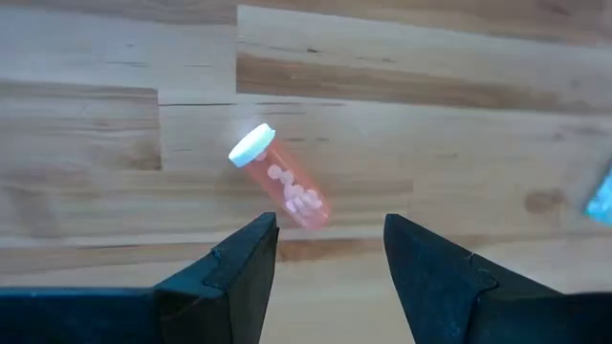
[request] I'm trying to tell which is farther from the camera, pixel (43,211) or pixel (460,166).
[reply] pixel (460,166)
[request] I'm trying to tell which is farther from the camera, pixel (239,279) or the orange bottle at (282,184).
[reply] the orange bottle at (282,184)
[request] I'm trying to tell which is farther from the camera, pixel (288,82) or pixel (566,58).
[reply] pixel (566,58)
[request] What's the distance from my viewpoint to pixel (429,116)?
[reply] 190 millimeters
[request] Calculate the distance from the orange bottle at (282,184) to pixel (43,211).
[reply] 126 millimeters
[request] For this image, determine the depth of pixel (58,279).
[reply] 171 millimeters
